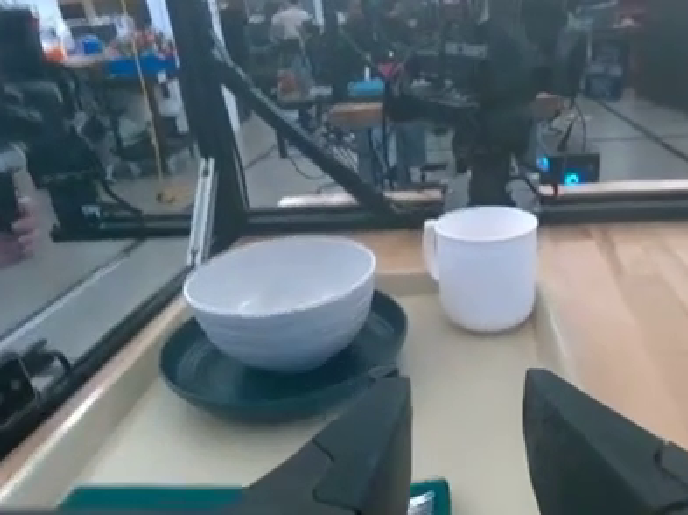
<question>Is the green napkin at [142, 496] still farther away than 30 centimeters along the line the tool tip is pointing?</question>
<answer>no</answer>
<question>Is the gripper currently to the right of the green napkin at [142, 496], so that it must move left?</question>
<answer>yes</answer>
